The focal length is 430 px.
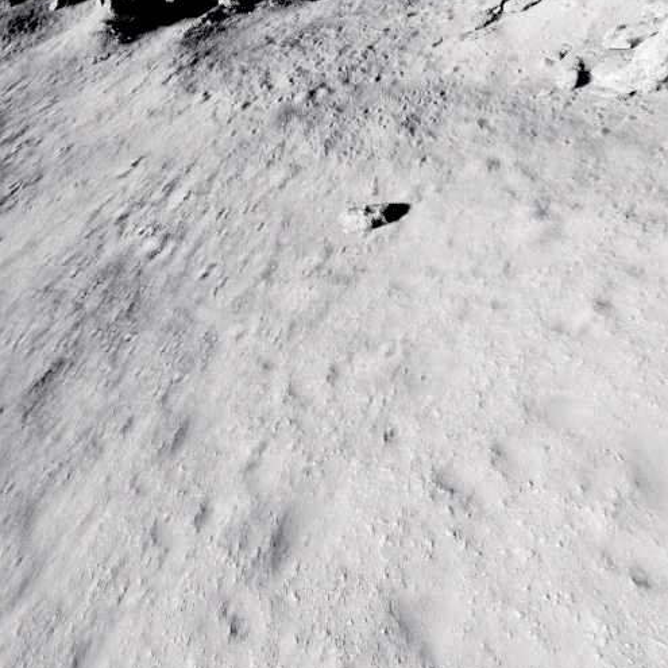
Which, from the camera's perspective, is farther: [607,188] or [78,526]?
[607,188]

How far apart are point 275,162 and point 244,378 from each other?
1261cm

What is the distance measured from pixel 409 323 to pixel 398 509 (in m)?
4.67

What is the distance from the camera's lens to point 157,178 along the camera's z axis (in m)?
22.4

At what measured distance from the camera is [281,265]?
14797 mm

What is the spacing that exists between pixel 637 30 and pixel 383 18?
2067cm

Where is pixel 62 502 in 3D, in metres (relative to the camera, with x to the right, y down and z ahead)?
(-6.73, 4.14, 10.62)

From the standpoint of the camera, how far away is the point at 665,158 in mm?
11824

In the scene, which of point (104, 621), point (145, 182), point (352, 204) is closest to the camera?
point (104, 621)

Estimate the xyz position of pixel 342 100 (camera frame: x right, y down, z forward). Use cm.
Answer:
(39, -1235, 2209)

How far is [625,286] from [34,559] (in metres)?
14.3

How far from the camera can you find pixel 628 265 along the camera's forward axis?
9.82m

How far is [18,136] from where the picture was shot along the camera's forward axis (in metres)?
32.2

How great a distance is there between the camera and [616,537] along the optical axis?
6.44 meters

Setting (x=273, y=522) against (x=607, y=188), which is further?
(x=607, y=188)

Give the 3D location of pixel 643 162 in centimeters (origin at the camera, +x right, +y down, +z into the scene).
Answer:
(847, -476, 1206)

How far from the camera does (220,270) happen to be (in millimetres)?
15644

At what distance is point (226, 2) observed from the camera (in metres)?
46.7

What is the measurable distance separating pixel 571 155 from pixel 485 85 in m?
7.22

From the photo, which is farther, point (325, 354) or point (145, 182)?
point (145, 182)

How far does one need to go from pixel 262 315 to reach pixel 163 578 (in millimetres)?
7232

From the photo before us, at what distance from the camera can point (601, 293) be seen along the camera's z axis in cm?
956

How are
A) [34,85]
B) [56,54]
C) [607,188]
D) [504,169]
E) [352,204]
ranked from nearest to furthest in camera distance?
1. [607,188]
2. [504,169]
3. [352,204]
4. [34,85]
5. [56,54]
